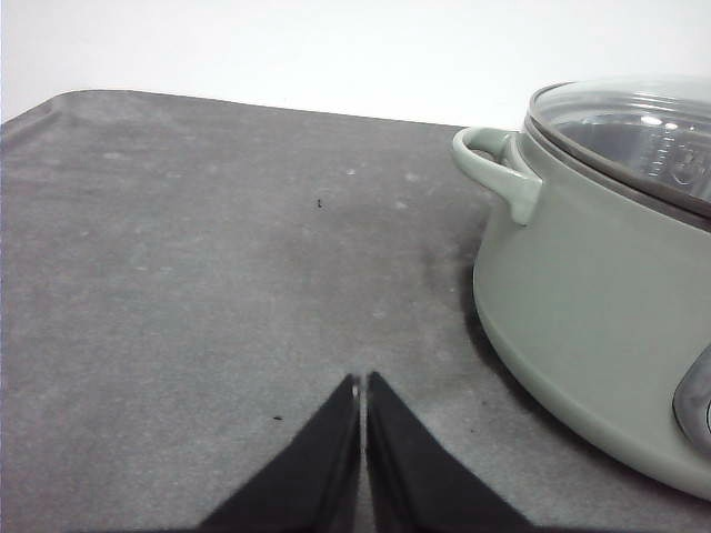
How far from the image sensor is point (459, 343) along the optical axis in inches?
12.62

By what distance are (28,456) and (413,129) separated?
57.6 cm

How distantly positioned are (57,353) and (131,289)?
0.065 m

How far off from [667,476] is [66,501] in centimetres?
25.7

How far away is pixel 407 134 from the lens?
664mm

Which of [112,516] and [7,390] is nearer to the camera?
[112,516]

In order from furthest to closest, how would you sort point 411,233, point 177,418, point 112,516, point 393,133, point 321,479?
point 393,133
point 411,233
point 177,418
point 112,516
point 321,479

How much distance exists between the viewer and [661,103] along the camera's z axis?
347 mm

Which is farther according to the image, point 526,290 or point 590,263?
point 526,290

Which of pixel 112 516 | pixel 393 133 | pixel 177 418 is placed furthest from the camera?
pixel 393 133

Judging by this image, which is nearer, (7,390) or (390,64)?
(7,390)

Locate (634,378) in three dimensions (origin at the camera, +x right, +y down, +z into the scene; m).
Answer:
(0.111, 0.047, 0.213)

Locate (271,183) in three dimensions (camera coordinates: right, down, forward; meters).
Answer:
(-0.096, -0.080, 0.492)

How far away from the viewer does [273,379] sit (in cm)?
27.8

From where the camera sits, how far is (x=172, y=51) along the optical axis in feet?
2.178

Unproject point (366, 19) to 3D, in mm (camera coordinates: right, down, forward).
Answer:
(-5, -316, 649)

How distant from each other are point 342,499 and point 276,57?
68.2 centimetres

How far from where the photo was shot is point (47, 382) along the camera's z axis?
0.259 metres

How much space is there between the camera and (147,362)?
27.8cm

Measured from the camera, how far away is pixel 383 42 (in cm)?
66.5

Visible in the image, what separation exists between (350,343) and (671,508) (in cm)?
18.2

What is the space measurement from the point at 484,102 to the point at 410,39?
0.450 feet

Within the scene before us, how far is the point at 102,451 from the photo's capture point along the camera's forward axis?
0.230 meters
